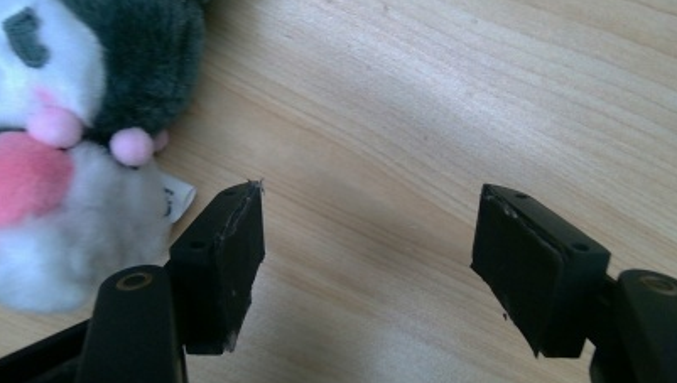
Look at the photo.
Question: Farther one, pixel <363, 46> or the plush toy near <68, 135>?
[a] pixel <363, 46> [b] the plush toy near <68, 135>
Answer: a

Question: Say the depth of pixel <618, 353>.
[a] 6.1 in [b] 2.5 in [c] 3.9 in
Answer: b

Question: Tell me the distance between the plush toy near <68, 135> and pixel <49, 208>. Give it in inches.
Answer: 0.7 in

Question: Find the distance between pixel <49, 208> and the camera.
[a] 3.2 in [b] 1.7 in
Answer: a

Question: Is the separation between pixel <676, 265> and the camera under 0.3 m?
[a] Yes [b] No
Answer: a

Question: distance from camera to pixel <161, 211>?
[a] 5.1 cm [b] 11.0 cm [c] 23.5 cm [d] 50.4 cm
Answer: b

